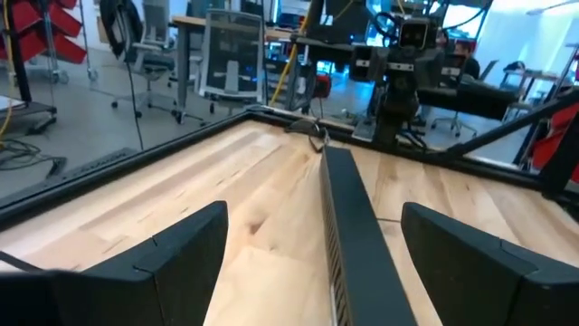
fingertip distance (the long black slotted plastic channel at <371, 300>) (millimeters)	157
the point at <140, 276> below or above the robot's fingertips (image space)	below
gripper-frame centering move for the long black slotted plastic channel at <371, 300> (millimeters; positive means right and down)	[52, 122]
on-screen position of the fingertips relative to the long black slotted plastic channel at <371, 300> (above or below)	above
